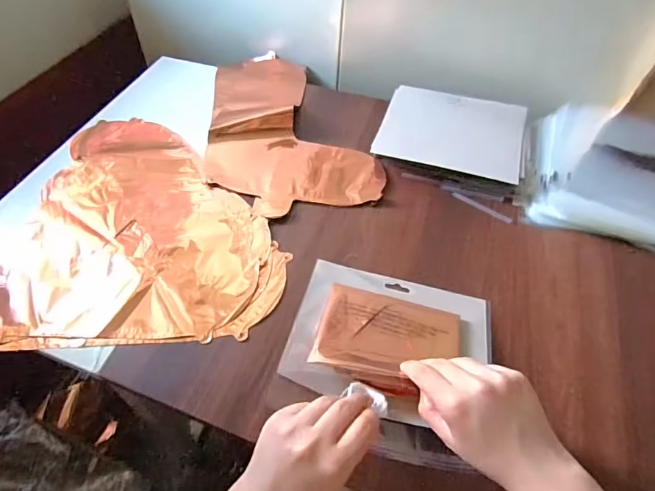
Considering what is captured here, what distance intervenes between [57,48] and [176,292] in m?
0.82

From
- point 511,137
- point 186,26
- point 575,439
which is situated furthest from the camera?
point 186,26

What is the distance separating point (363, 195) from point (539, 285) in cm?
23.6

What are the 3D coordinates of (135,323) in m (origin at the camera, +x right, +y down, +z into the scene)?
(-0.213, 0.087, 0.451)

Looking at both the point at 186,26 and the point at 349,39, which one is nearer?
the point at 349,39

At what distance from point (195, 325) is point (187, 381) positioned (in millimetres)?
65

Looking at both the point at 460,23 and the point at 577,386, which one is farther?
the point at 460,23

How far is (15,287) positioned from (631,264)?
0.73 m

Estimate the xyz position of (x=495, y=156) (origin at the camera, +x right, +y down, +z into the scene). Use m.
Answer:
(0.228, -0.123, 0.606)

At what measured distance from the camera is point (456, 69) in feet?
2.31

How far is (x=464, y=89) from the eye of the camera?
72.0 centimetres

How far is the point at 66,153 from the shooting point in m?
0.62

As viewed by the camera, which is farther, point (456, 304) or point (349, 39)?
point (349, 39)

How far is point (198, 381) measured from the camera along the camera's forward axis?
410mm

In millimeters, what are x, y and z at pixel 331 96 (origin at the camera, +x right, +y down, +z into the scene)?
(4, -263, 752)

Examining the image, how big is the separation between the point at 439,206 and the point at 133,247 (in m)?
0.40

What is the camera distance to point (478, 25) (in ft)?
2.15

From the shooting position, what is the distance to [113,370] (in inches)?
16.28

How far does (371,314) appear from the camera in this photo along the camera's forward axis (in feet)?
1.48

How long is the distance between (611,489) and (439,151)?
421 mm

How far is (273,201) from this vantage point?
0.57 meters

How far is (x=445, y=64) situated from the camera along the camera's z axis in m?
0.70

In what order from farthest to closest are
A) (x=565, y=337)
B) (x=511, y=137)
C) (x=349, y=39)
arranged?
1. (x=349, y=39)
2. (x=511, y=137)
3. (x=565, y=337)
